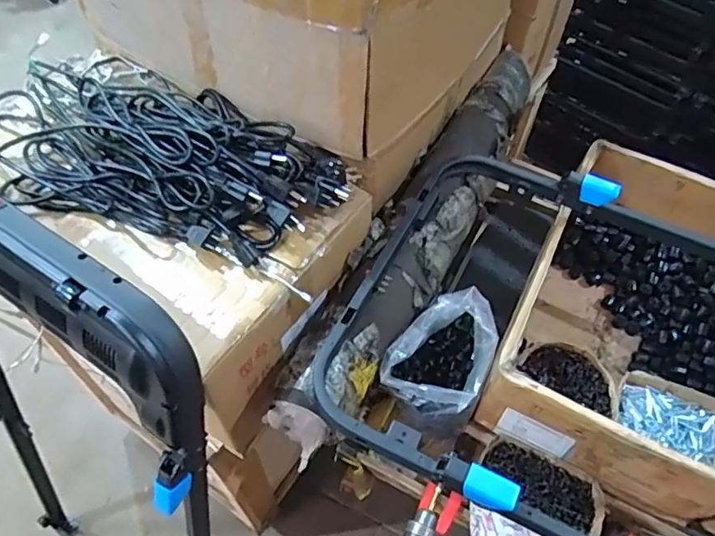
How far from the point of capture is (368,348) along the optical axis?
0.728 meters

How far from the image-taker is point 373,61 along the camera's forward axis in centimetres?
67.0

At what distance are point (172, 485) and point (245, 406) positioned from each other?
14.2cm

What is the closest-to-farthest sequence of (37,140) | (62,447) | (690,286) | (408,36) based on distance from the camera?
(408,36), (37,140), (690,286), (62,447)

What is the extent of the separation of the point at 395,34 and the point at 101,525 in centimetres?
136.6

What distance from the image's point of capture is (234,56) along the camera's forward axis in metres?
0.767

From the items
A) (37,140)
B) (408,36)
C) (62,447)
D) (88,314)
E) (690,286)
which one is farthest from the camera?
(62,447)

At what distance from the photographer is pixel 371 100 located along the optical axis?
28.04 inches

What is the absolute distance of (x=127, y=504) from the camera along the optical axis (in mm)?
1434

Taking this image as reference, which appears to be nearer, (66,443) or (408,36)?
(408,36)

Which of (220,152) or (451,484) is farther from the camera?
(220,152)

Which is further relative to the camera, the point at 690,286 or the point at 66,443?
the point at 66,443

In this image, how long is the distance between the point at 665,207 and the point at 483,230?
35.2cm

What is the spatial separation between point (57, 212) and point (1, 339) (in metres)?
0.965

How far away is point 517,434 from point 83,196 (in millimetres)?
684

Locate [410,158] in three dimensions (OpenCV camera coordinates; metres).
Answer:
(0.091, -0.184, 0.921)

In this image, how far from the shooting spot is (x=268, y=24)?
0.699 metres

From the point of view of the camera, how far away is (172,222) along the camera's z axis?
0.729 m

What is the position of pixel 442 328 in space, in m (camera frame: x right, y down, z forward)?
(0.128, 0.091, 0.813)

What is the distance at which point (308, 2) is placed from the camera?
2.103ft

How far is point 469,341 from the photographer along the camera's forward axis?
0.818 meters

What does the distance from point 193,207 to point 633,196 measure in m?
0.775

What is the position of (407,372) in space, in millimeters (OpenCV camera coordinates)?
(77, 158, 830)
